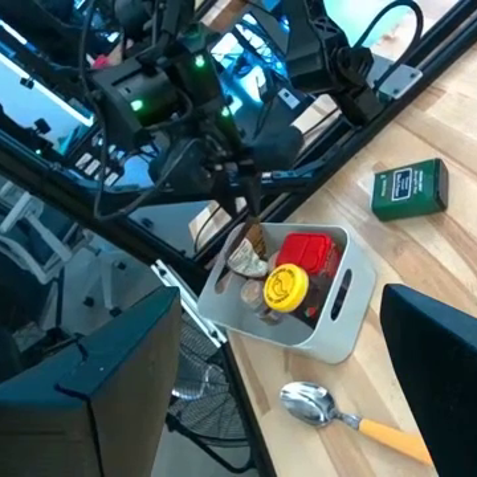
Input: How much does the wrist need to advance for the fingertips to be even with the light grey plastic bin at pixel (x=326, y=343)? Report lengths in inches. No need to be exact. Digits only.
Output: 11
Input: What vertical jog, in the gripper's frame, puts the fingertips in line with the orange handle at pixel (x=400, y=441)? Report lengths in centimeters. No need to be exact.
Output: down by 25
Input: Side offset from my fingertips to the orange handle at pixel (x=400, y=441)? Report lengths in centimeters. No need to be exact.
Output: right by 12
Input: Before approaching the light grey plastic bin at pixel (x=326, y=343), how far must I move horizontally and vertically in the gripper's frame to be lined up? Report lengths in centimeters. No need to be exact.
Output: right by 7, down by 20
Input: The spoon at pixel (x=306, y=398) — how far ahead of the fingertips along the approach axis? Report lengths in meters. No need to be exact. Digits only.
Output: 0.26
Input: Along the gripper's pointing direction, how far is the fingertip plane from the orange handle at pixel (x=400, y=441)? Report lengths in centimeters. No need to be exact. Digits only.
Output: 20
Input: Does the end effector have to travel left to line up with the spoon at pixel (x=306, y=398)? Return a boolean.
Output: false
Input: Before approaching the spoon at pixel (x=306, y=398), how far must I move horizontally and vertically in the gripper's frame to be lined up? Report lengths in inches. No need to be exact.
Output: right by 2, down by 10
